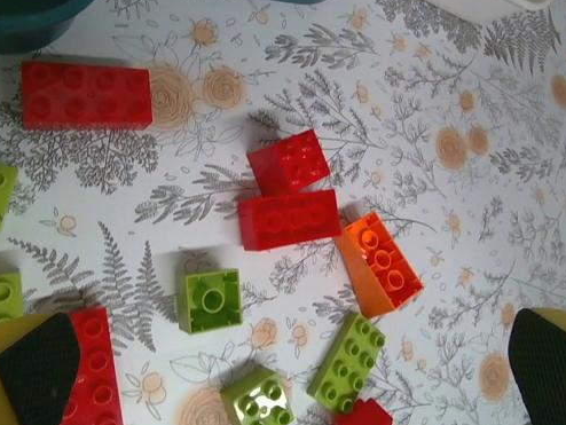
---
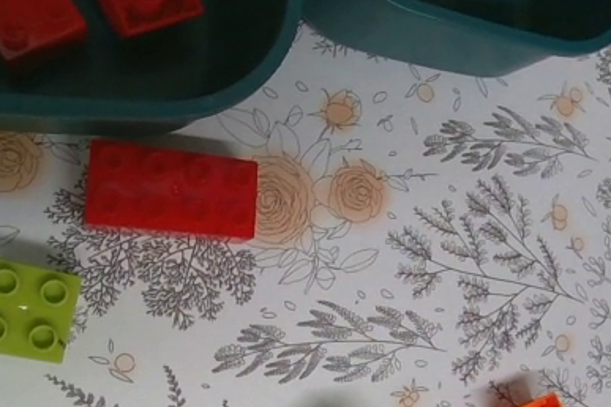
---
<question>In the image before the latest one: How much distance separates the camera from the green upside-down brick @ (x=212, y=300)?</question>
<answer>25.2 centimetres</answer>
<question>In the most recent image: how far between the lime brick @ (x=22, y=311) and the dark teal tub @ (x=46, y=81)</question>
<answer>8.9 centimetres</answer>
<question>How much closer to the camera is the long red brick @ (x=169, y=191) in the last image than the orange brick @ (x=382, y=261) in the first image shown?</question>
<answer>7.7 centimetres</answer>
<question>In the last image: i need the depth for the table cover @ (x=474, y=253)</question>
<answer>30.6 centimetres</answer>
